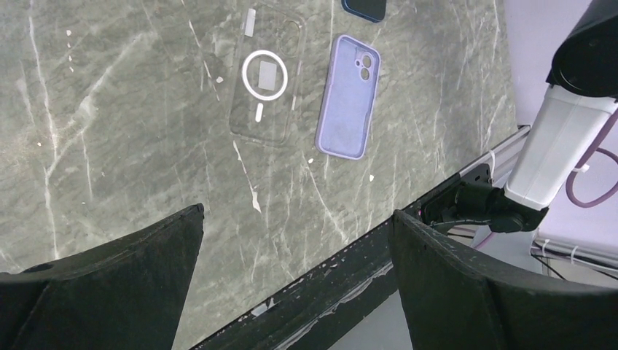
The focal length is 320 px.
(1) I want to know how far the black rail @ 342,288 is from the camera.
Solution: approx. 44.2 centimeters
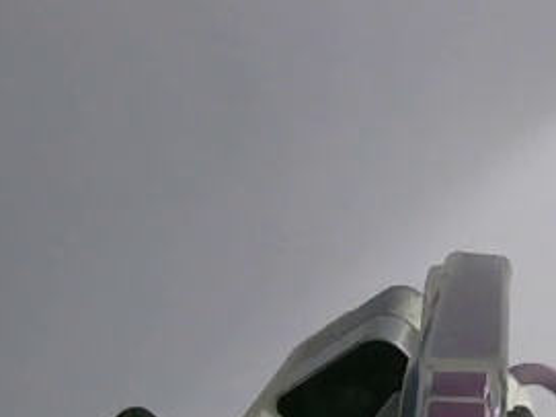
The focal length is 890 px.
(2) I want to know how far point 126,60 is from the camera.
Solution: approx. 82.3 centimeters
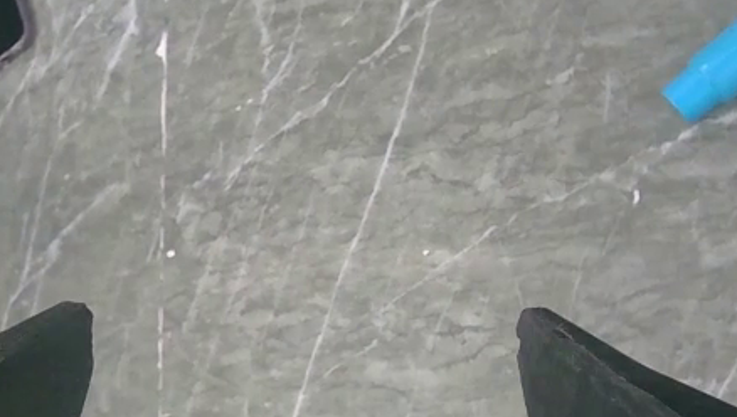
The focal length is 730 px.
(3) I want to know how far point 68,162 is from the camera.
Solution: approx. 60.0 centimeters
